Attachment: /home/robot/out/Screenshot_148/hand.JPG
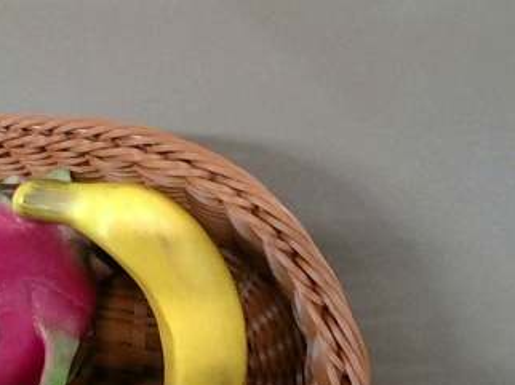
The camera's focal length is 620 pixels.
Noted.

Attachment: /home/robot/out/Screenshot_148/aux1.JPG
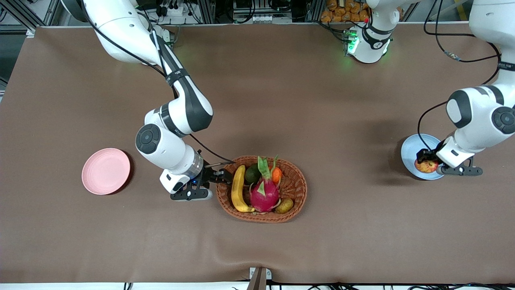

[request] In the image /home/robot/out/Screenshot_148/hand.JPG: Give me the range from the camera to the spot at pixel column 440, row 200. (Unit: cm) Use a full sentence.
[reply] Relative to the camera, the spot at pixel column 440, row 200 sits at a depth of 29.4 centimetres.
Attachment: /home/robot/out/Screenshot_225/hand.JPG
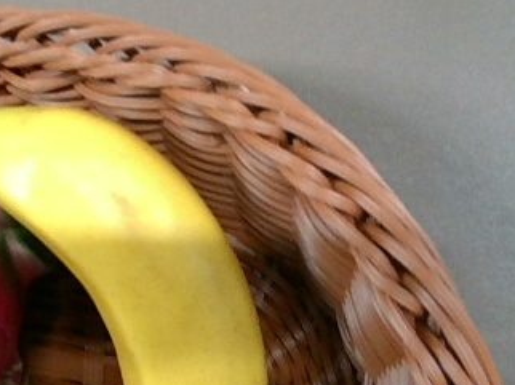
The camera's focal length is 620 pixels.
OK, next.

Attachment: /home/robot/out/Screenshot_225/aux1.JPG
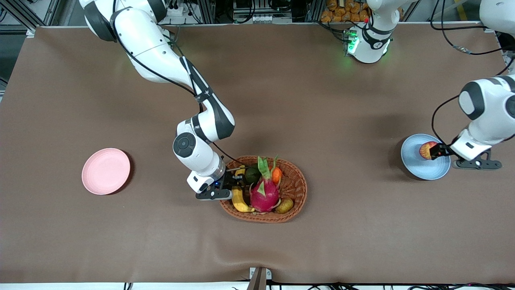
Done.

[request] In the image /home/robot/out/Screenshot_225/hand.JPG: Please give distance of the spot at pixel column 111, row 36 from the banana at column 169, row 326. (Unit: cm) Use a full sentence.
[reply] distance from the spot at pixel column 111, row 36 to the banana at column 169, row 326 is roughly 7.3 centimetres
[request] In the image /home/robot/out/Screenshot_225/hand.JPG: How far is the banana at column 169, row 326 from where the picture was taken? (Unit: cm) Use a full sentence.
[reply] The distance between the lens and the banana at column 169, row 326 is 14.6 centimetres.
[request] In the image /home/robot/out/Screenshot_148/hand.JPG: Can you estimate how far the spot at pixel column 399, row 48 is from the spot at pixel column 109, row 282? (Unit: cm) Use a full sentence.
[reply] The distance separating the spot at pixel column 109, row 282 and the spot at pixel column 399, row 48 is roughly 18.6 centimetres.
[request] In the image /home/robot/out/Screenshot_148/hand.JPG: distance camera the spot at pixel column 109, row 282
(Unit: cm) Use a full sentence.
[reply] The distance from the camera to the spot at pixel column 109, row 282 is 31.9 centimetres.
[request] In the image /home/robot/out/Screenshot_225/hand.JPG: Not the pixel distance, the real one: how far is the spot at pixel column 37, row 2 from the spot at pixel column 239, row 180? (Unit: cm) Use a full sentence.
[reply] The real-world distance between the spot at pixel column 37, row 2 and the spot at pixel column 239, row 180 is approximately 13.0 centimetres.
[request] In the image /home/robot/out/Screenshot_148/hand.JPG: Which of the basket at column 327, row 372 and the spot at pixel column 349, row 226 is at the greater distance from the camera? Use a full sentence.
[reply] As for the basket at column 327, row 372 and the spot at pixel column 349, row 226, the farther away is the spot at pixel column 349, row 226.
